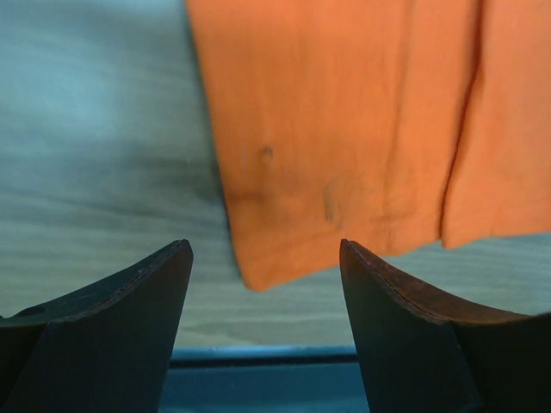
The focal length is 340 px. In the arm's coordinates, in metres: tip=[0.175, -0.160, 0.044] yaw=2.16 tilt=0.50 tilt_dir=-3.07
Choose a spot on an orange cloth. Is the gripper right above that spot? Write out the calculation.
Orange cloth: pixel (341, 99)
Spot straight below the gripper: (251, 217)
Error right in the image ≈ 0.045 m
Error up in the image ≈ 0.058 m
Image right, in the arm's axes = (cos(yaw), sin(yaw)) = (cos(2.16), sin(2.16)) = (-0.556, 0.831)
Image up, in the arm's axes = (-sin(yaw), cos(yaw)) = (-0.831, -0.556)
Move = error right * image right + error up * image up = 0.045 * (-0.556, 0.831) + 0.058 * (-0.831, -0.556) = (-0.073, 0.005) m
New position = tip + move = (0.175, -0.160) + (-0.073, 0.005) = (0.102, -0.155) m
Length of the move = sqrt((-0.073)^2 + 0.005^2) = 0.073 m
Lined up (within 0.02 m)? 0.073 >= 0.02, so no
